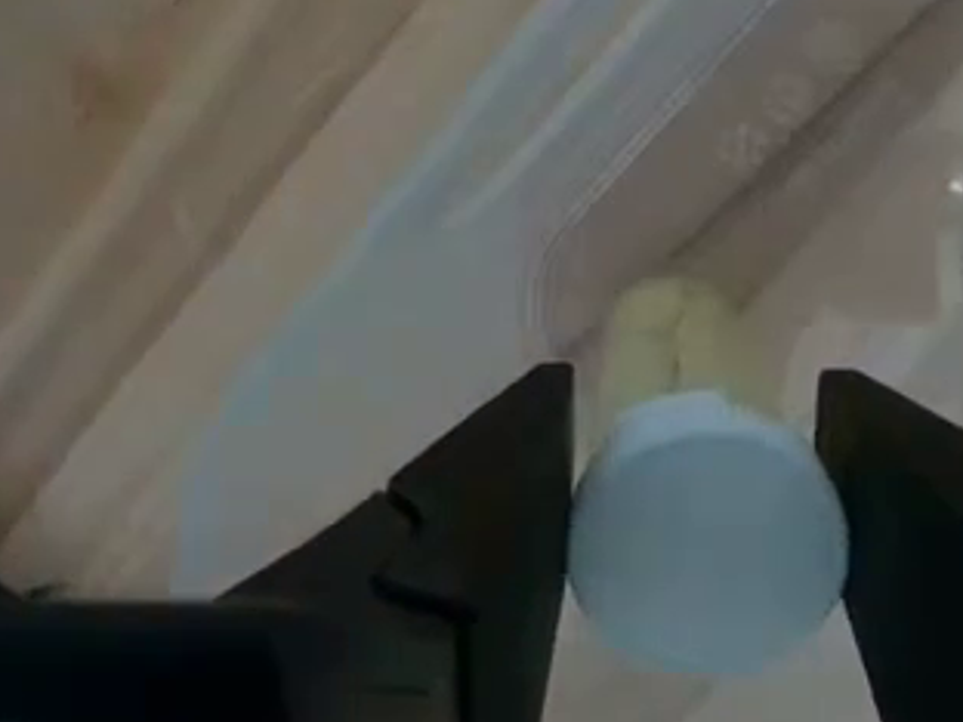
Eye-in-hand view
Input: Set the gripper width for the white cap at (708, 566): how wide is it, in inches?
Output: 1.0
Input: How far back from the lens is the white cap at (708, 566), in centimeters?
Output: 9.3
